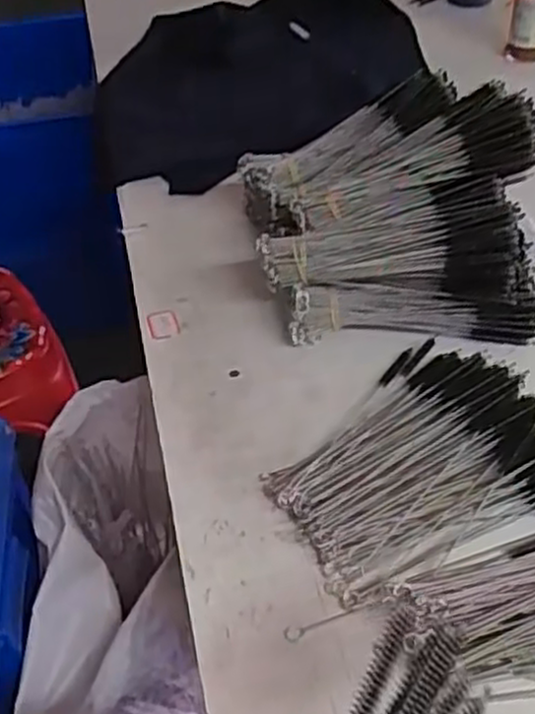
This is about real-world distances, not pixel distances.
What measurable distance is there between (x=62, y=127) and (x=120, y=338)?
15.83 inches

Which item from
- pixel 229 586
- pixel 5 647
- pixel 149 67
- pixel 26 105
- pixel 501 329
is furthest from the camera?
pixel 26 105

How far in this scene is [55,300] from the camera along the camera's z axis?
61.38 inches

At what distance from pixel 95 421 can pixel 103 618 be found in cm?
22.0

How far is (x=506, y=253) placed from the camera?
56.9cm

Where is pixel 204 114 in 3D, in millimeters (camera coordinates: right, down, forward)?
(-84, -324, 1098)

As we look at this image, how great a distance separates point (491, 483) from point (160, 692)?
0.359 metres

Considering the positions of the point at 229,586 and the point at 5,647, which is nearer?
the point at 229,586

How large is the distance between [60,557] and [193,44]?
0.769m

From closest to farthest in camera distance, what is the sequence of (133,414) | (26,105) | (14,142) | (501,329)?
(501,329), (133,414), (14,142), (26,105)

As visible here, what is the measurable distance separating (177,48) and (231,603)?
2.990 ft

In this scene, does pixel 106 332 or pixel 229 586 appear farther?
pixel 106 332

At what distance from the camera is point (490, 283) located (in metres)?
0.588

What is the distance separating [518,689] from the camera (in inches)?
15.62

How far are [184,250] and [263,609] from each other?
0.411 m

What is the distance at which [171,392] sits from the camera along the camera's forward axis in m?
0.619

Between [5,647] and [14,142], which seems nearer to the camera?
[5,647]

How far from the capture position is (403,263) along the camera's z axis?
61.1 centimetres

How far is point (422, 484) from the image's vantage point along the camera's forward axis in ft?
1.649

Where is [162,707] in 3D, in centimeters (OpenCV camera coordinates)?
(-9.2, 30.6, 66.4)

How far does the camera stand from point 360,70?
1165mm

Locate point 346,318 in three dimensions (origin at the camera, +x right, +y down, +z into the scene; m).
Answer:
(0.063, -0.030, 0.630)

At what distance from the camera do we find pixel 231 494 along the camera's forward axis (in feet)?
1.725
